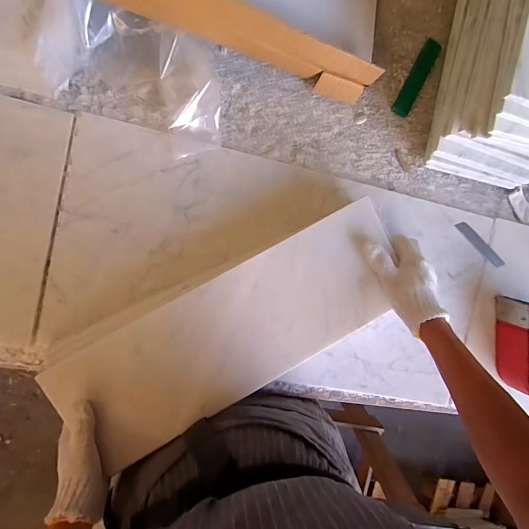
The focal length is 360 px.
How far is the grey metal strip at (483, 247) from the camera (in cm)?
55.8
